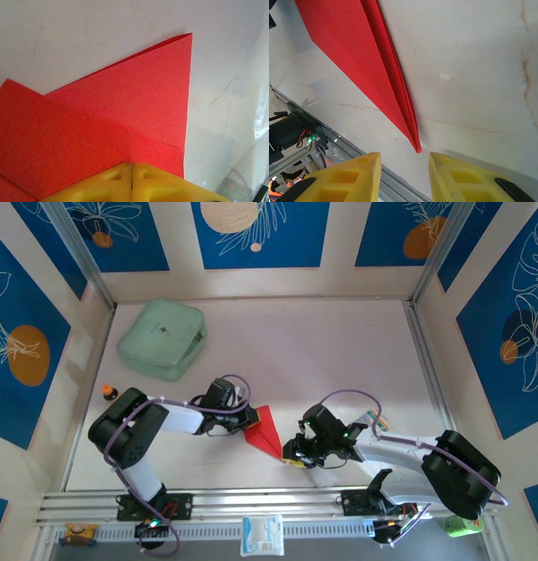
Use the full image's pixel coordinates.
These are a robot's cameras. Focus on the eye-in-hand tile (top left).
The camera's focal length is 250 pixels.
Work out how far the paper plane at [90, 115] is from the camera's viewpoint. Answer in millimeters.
about 73 mm
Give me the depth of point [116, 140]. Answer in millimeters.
about 85 mm
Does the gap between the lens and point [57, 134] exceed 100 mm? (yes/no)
no
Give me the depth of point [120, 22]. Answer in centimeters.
about 7.1 cm
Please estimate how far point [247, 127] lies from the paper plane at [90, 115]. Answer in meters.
about 0.205 m
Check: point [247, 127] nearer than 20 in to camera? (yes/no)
yes
